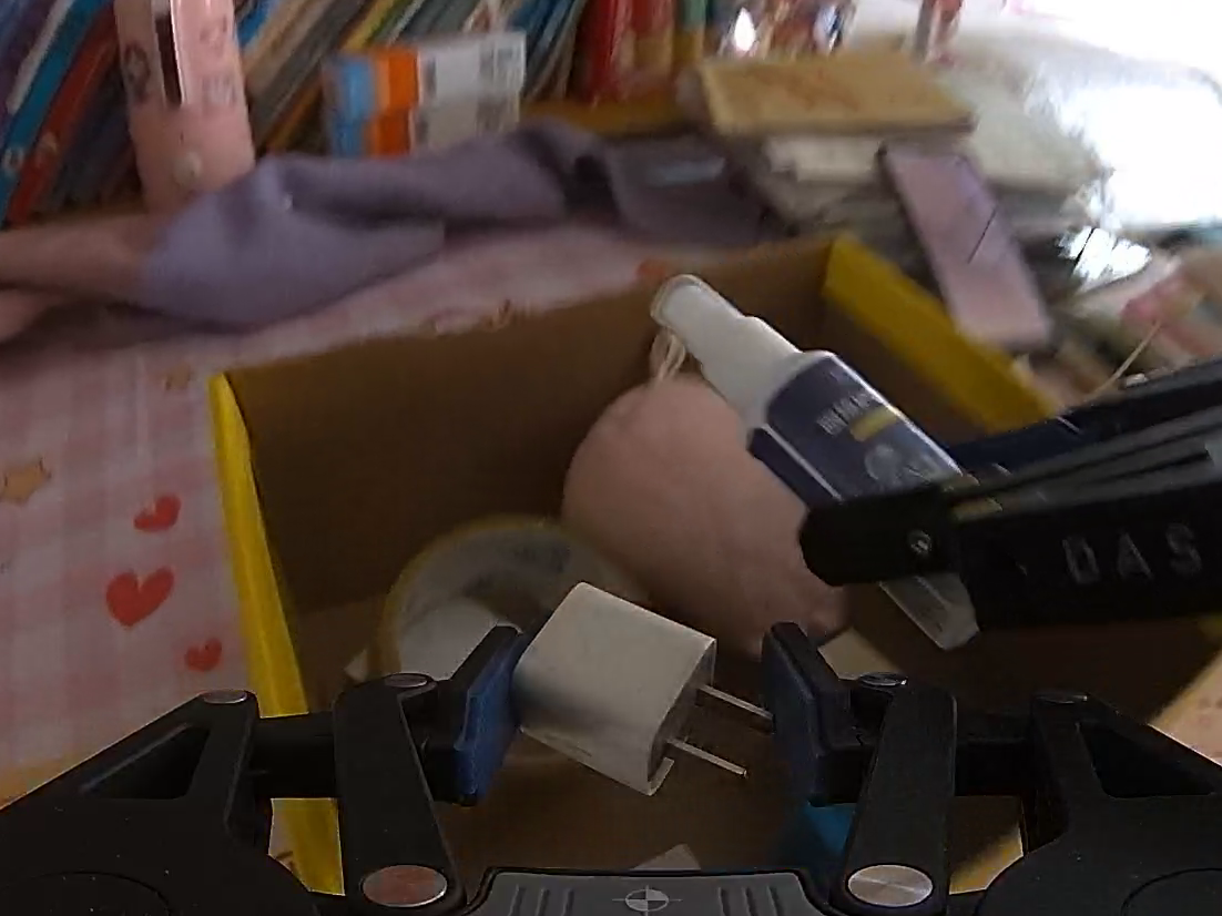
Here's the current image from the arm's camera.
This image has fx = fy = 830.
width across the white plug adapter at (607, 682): 0.029 metres
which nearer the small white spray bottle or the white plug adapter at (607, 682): The white plug adapter
